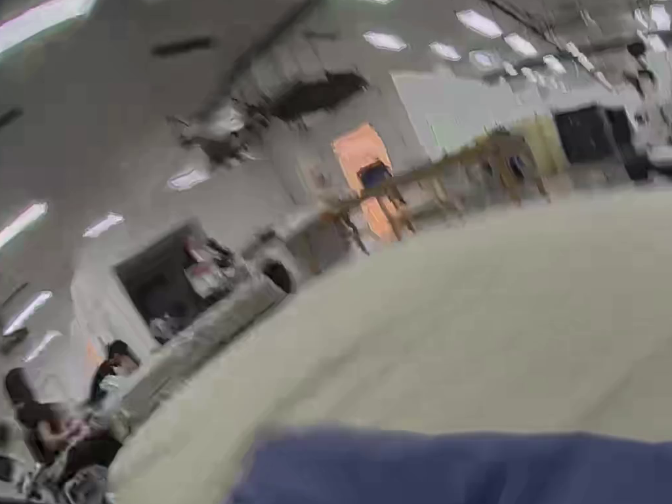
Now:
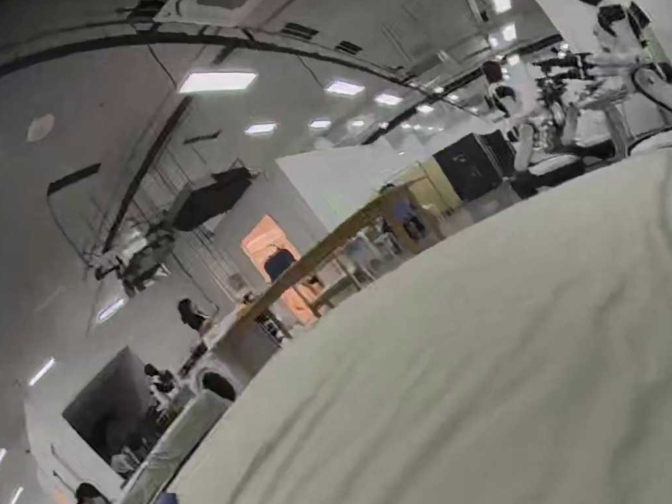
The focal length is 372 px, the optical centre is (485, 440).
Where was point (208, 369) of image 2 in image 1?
[271, 257]
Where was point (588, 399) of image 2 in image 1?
out of view
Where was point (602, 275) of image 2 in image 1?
out of view
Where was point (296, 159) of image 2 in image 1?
[412, 79]
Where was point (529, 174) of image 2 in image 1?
[646, 159]
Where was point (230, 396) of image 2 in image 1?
[287, 288]
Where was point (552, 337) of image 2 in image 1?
out of view
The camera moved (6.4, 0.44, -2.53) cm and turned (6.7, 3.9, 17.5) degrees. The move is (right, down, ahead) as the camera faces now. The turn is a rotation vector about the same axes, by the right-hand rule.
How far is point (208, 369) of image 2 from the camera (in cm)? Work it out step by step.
Match in image 1: (271, 257)
Lens distortion: too large to triangulate
Estimated depth ≈ 229.6 cm
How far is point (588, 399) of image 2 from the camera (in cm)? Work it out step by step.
Match in image 1: out of view, so can't triangulate
Estimated depth ≈ 17.8 cm
